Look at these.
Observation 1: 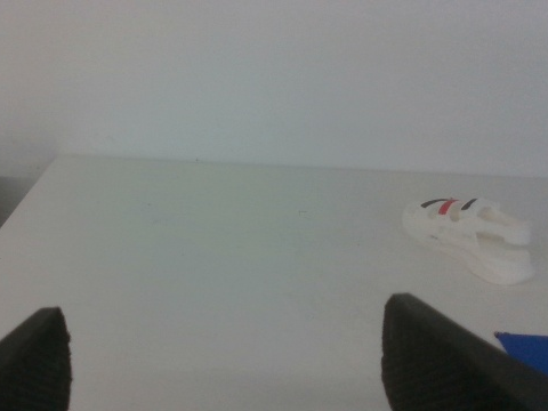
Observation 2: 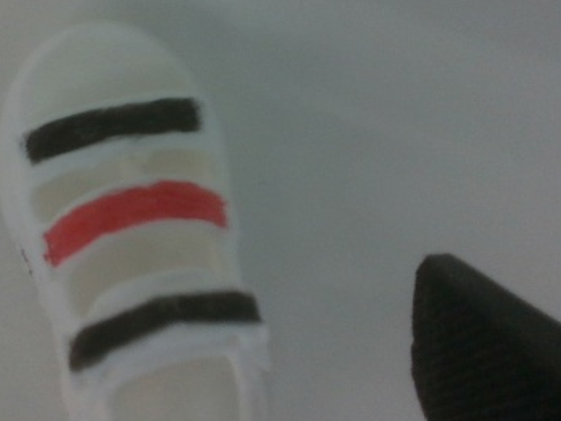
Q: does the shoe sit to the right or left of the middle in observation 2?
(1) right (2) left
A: (2) left
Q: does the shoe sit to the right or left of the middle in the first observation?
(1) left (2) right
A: (2) right
